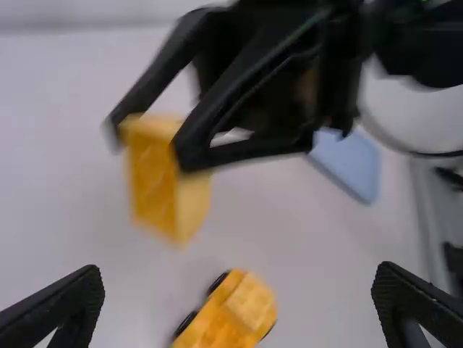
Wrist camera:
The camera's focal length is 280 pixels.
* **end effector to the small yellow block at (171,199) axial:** 3.0 centimeters
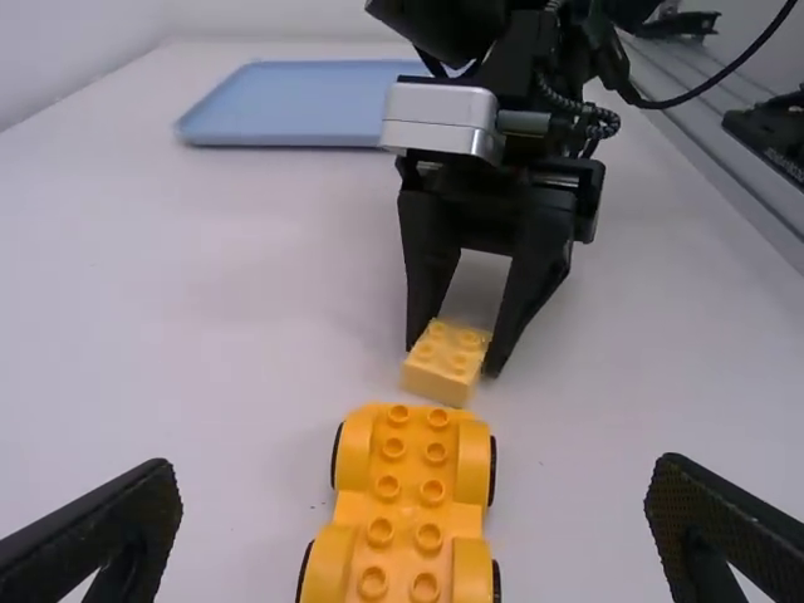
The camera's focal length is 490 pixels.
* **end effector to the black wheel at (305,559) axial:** 3.2 centimeters
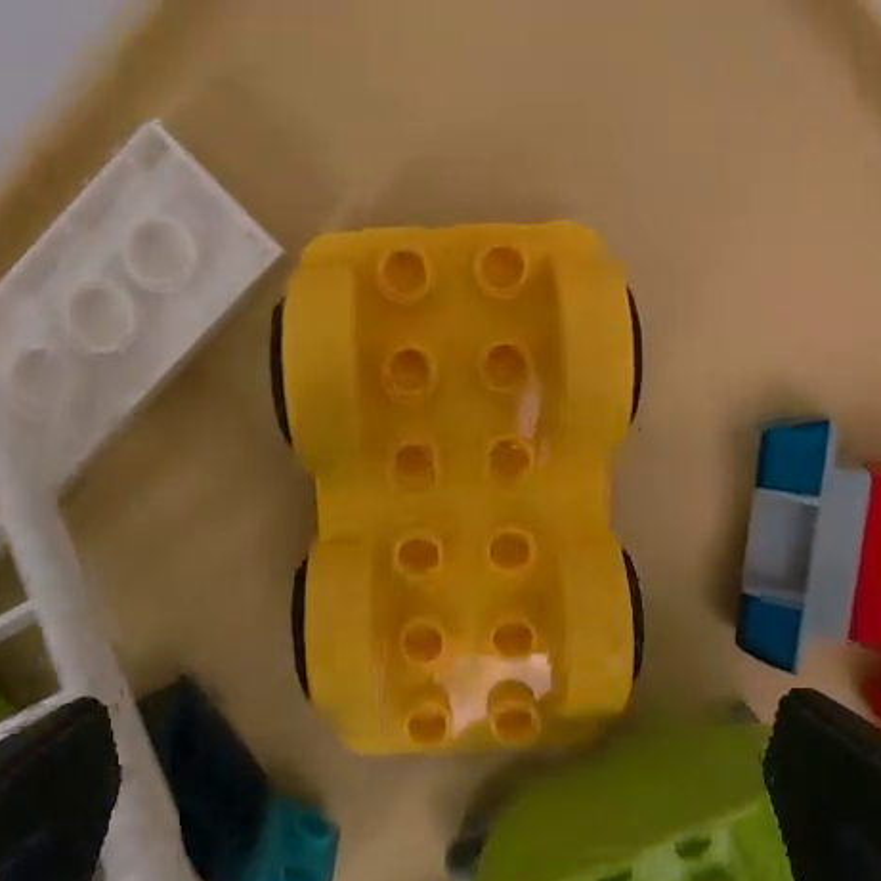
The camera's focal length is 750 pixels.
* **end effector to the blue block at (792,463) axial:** 6.0 centimeters
